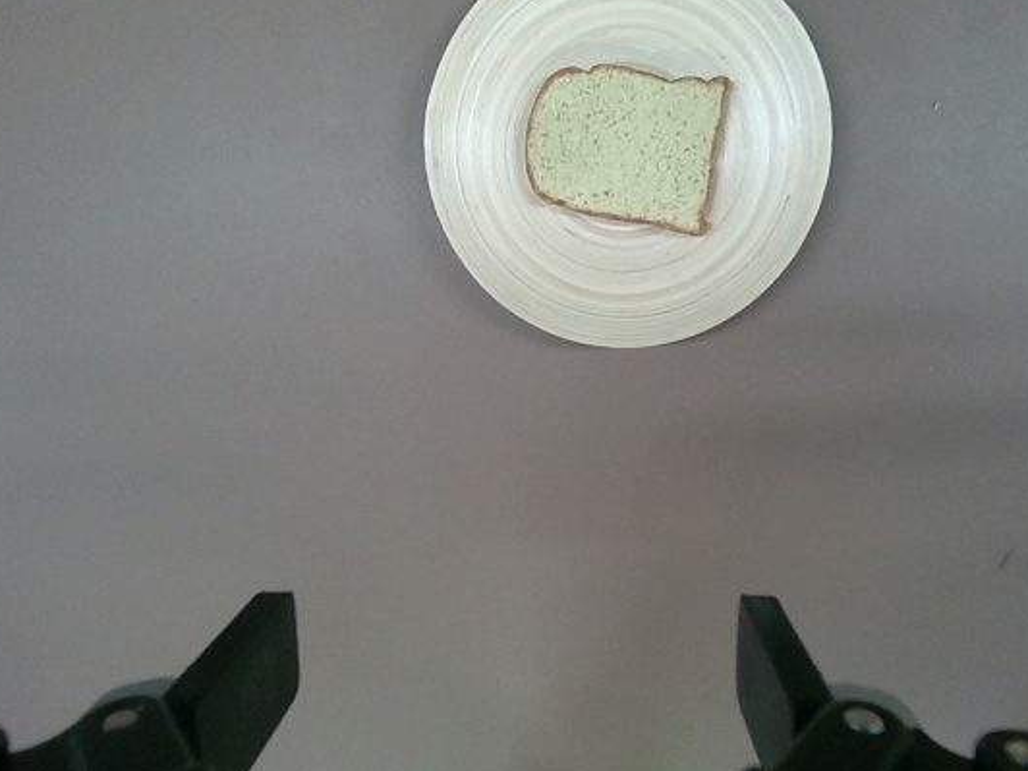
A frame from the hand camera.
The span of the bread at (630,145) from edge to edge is 145 mm.
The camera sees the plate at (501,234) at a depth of 590 mm.
